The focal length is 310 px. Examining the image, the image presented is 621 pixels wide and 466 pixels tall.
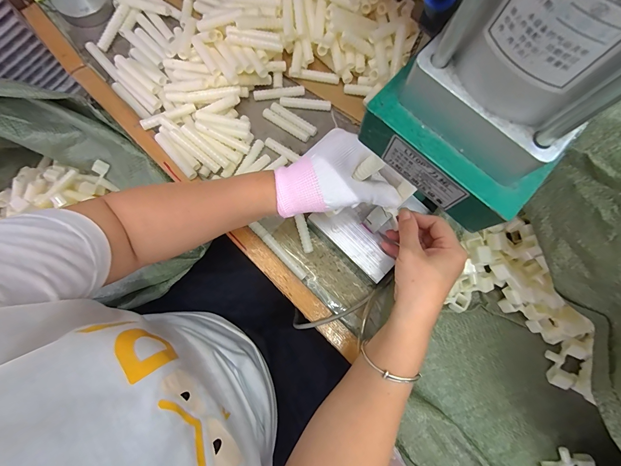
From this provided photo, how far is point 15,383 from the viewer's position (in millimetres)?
170

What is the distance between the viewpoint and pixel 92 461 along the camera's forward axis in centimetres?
17.9

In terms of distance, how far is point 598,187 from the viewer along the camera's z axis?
273mm

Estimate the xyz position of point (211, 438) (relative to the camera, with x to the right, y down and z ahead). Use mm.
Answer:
(-80, 165, 250)

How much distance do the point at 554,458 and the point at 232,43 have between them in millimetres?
703

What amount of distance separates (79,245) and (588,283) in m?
0.446

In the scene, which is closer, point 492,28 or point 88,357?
point 492,28

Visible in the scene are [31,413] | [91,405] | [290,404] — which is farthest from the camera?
[290,404]

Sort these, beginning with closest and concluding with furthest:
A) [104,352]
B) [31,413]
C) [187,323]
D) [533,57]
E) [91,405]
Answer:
1. [533,57]
2. [31,413]
3. [91,405]
4. [104,352]
5. [187,323]

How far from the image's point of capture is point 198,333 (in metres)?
0.395

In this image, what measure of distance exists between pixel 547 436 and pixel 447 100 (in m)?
0.483

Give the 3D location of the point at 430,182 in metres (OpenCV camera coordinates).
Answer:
(0.067, -0.028, 0.172)

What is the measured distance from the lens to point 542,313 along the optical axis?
0.389m

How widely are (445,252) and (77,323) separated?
1.071 feet

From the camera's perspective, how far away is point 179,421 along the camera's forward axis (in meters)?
0.233

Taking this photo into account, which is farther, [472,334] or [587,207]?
[472,334]

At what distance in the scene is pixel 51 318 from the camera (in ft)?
0.715

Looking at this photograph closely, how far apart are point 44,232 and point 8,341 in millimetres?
97

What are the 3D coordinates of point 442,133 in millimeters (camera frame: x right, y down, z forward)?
(68, -51, 159)

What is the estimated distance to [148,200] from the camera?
1.075 ft

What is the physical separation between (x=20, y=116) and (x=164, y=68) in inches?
9.81

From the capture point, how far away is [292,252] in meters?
0.443

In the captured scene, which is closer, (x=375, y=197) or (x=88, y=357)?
(x=88, y=357)
